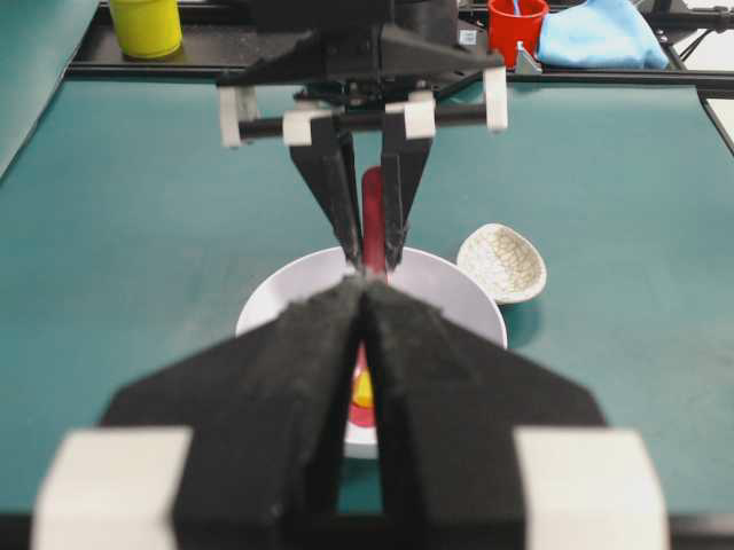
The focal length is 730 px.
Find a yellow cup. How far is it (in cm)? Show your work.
Location: (145, 23)
Edge pixels: (114, 30), (181, 30)
Apparent size = 181 - 114 = 67 px
Physical size ≈ 6.7 cm
Depth = focal length * physical size / apparent size = 730 * 6.7 / 67 = 73.0 cm
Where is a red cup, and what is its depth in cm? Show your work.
Location: (516, 28)
Edge pixels: (487, 34), (539, 34)
Apparent size = 539 - 487 = 52 px
Physical size ≈ 5.3 cm
Depth = focal length * physical size / apparent size = 730 * 5.3 / 52 = 74.4 cm
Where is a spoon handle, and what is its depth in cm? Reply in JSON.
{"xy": [375, 211], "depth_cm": 32.3}
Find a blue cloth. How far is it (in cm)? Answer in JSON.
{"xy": [602, 32], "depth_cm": 74.8}
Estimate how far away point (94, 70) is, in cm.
70.4
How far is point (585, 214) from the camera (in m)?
0.543
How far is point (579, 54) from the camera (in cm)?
71.5
